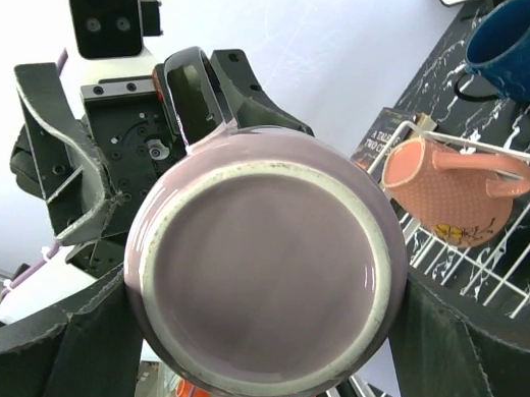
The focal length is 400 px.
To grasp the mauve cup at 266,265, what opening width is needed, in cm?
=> 7.8 centimetres
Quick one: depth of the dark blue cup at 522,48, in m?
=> 0.401 metres
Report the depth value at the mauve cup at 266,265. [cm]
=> 11.2 centimetres
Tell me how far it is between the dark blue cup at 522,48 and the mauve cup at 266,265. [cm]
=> 42.6 centimetres
